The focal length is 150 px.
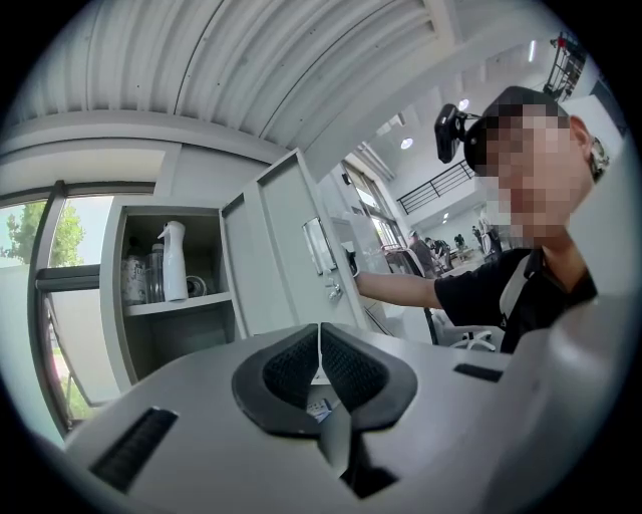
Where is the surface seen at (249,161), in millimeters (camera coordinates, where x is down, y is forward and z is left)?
(-817, 1120, 622)

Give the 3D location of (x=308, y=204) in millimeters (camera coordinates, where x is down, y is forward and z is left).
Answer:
(-83, 240, 20)

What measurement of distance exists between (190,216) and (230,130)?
1149 mm

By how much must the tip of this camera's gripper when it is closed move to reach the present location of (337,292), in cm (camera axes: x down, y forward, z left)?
(-0.1, 9.7, -1.5)

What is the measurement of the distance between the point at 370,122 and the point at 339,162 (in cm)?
49.7

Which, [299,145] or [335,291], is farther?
[299,145]

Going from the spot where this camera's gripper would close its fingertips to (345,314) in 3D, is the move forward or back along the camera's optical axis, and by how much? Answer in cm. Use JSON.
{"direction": "forward", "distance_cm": 8.9}

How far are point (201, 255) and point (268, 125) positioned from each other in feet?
4.008

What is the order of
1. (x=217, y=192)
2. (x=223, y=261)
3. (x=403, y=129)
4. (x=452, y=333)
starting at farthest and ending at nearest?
1. (x=403, y=129)
2. (x=452, y=333)
3. (x=217, y=192)
4. (x=223, y=261)

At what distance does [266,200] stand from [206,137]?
112.2 centimetres

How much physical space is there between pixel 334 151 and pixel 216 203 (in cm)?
133.8

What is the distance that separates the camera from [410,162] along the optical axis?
197.18 inches

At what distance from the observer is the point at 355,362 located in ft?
0.232

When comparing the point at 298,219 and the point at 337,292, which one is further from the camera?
the point at 298,219

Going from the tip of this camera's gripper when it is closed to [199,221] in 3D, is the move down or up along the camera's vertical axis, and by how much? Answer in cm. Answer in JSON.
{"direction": "up", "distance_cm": 14.8}

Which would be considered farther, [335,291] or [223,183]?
[223,183]

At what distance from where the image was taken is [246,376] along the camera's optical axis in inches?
1.94

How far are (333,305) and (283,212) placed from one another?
179 millimetres

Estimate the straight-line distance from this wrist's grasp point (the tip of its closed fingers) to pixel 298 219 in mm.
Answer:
182

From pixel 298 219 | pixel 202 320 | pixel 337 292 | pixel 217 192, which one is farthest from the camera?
pixel 217 192

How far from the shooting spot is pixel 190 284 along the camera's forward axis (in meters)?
0.357

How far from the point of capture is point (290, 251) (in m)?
0.248

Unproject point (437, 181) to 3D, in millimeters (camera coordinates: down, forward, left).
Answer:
(-2944, 4792, -4646)

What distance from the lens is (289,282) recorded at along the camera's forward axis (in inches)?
9.66

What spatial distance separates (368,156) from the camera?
14.316ft

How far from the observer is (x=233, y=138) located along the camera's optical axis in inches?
35.76

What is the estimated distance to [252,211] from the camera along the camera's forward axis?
287 millimetres
